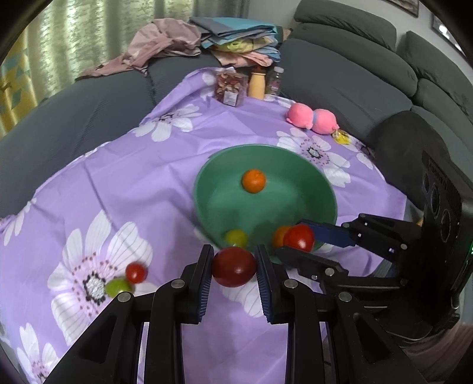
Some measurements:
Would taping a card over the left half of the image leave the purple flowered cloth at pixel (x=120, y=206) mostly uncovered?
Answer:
no
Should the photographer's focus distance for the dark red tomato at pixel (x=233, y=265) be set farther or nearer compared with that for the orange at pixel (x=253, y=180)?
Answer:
nearer
